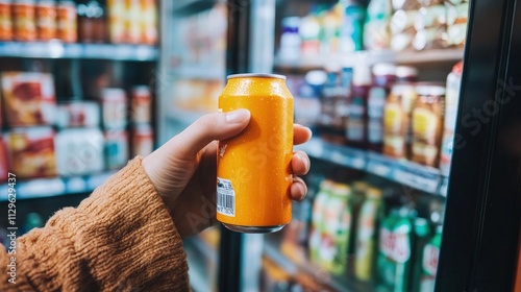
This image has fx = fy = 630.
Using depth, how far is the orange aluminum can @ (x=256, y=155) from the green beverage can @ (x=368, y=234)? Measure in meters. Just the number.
0.370
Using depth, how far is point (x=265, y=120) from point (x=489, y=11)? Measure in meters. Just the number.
0.219
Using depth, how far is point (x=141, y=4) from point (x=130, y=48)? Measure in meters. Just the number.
0.092
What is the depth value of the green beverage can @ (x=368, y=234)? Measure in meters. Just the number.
0.887
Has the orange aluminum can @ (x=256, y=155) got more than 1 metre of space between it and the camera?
No
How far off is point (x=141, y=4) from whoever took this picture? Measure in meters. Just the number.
1.104
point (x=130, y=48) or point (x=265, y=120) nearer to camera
point (x=265, y=120)
